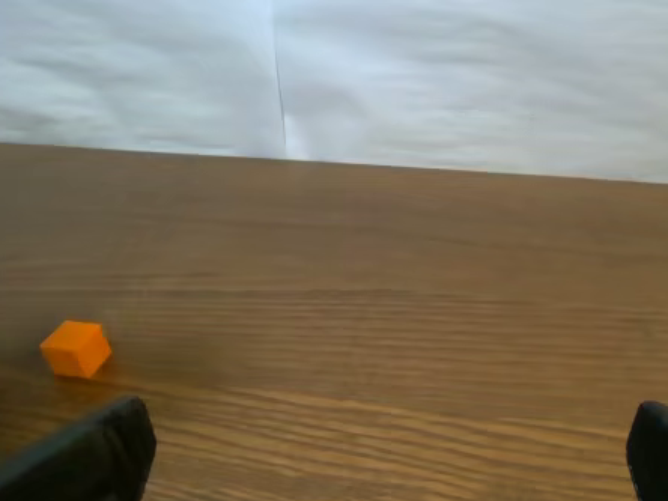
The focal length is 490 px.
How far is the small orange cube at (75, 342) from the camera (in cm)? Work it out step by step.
Actual size ≈ 3.7 cm
Edge pixels: (75, 321), (75, 376)
Size in the image = 376 − 321 = 55 px
Depth = focal length × actual size / size in the image = 490 × 3.7 / 55 = 33.0 cm
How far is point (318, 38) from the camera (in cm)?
55.6
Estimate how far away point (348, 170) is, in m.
0.61
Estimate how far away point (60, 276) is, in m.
0.43
